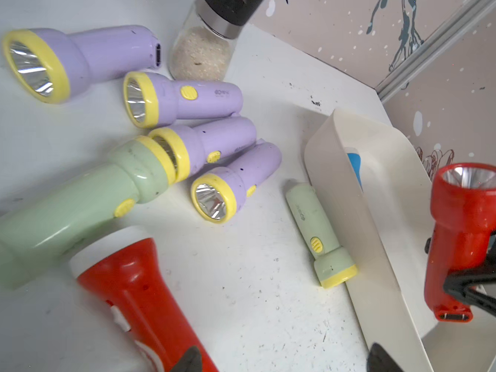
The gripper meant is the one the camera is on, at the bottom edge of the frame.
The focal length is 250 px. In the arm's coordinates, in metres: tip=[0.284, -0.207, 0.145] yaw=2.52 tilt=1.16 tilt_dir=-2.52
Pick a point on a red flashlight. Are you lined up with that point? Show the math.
Red flashlight: pixel (473, 189)
Spot straight below the gripper: (176, 370)
Error right in the image ≈ 0.109 m
Error up in the image ≈ 0.089 m
Image right, in the arm's axes = (cos(yaw), sin(yaw)) = (cos(2.52), sin(2.52)) = (-0.813, 0.582)
Image up, in the arm's axes = (-sin(yaw), cos(yaw)) = (-0.582, -0.813)
Move = error right · image right + error up · image up = 0.109 · (-0.813, 0.582) + 0.089 · (-0.582, -0.813) = (-0.140, -0.009) m
Target = tip + move = (0.284, -0.207) + (-0.140, -0.009) = (0.144, -0.216) m
Distance to move = √((-0.140)² + (-0.009)²) = 0.140 m
Lined up (within 0.02 m)? 0.140 ≥ 0.02, so no
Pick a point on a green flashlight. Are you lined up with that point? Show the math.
Green flashlight: pixel (335, 268)
Spot straight below the gripper: (176, 370)
Error right in the image ≈ 0.139 m
Error up in the image ≈ 0.094 m
Image right, in the arm's axes = (cos(yaw), sin(yaw)) = (cos(2.52), sin(2.52)) = (-0.813, 0.582)
Image up, in the arm's axes = (-sin(yaw), cos(yaw)) = (-0.582, -0.813)
Move = error right · image right + error up · image up = 0.139 · (-0.813, 0.582) + 0.094 · (-0.582, -0.813) = (-0.168, 0.004) m
Target = tip + move = (0.284, -0.207) + (-0.168, 0.004) = (0.116, -0.203) m
Distance to move = √((-0.168)² + 0.004²) = 0.168 m
Lined up (within 0.02 m)? 0.168 ≥ 0.02, so no
